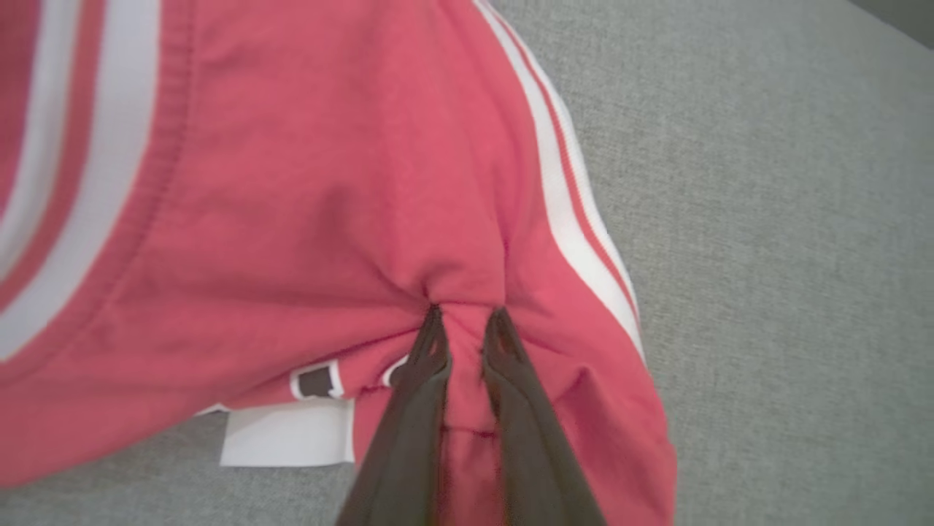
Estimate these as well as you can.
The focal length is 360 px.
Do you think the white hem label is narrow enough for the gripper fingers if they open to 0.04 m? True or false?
true
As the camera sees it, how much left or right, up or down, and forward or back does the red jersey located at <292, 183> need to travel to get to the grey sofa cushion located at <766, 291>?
right by 0.153 m, down by 0.031 m, forward by 0.026 m
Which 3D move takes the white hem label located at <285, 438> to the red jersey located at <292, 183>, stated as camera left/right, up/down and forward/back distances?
right by 0.003 m, up by 0.071 m, back by 0.001 m
